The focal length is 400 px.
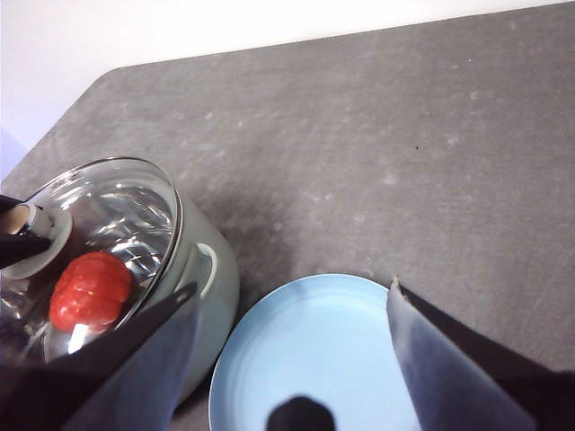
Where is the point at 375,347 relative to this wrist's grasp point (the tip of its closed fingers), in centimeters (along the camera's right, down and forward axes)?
(7.1, 9.2, 22.6)

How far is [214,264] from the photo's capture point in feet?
1.06

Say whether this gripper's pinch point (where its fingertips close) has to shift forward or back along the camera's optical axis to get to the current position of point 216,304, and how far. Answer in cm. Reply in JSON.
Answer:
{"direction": "forward", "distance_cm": 22.9}

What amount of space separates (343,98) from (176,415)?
46.0 cm

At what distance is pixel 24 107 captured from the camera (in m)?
1.25

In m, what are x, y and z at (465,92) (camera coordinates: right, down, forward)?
(0.218, -0.155, 0.518)

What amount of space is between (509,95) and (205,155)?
1.396 ft

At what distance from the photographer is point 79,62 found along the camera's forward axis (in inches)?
39.49

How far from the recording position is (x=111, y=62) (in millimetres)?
972

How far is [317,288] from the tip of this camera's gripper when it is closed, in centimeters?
27.2

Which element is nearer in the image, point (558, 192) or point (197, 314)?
point (197, 314)

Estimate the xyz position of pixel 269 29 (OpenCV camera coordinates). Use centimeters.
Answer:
(-4.7, -34.9, 76.4)

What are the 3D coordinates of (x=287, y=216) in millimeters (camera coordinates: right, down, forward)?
(-9, 3, 493)

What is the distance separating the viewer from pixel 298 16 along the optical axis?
28.50 inches

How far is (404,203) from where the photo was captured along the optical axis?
17.55 inches

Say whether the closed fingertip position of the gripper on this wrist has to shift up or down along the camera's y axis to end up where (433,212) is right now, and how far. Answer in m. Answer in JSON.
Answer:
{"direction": "up", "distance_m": 0.028}

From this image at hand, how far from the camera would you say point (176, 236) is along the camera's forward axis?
0.34m

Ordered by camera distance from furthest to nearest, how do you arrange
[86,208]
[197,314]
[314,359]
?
1. [86,208]
2. [314,359]
3. [197,314]

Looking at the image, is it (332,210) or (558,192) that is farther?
(332,210)

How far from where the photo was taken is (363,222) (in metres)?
0.45

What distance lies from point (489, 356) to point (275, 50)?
2.506 feet

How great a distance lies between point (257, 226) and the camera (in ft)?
1.64

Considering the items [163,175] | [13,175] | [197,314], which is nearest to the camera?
[197,314]

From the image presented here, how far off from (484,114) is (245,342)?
0.38 meters

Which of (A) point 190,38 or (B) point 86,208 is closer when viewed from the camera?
(B) point 86,208

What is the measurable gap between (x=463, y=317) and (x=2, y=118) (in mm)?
1532

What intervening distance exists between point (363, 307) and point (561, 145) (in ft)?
0.88
